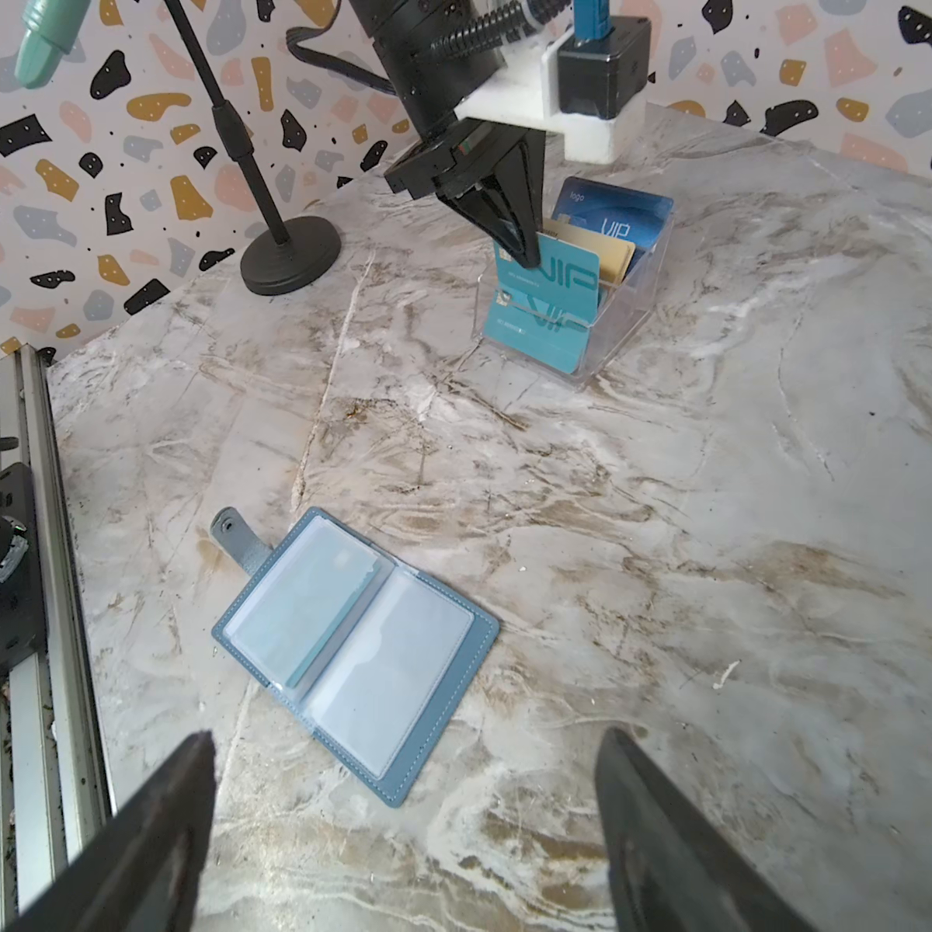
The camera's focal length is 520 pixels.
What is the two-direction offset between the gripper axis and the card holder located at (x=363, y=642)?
Left 0.022 m, down 0.137 m
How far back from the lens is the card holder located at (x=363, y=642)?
About 0.302 m
